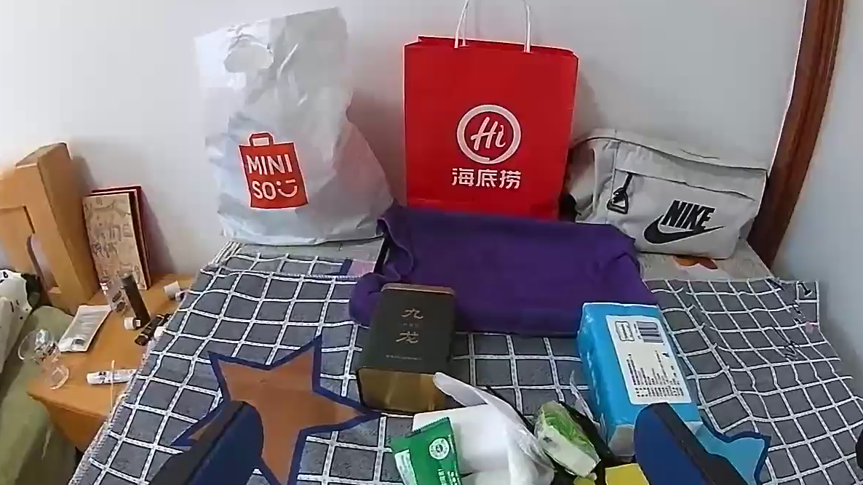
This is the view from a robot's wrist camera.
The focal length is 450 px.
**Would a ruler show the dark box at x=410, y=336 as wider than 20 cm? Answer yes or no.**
no

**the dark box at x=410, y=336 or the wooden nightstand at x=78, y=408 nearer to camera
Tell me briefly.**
Closer: the dark box

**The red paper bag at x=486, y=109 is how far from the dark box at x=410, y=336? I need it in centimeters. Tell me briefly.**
Just about 33.0 cm.

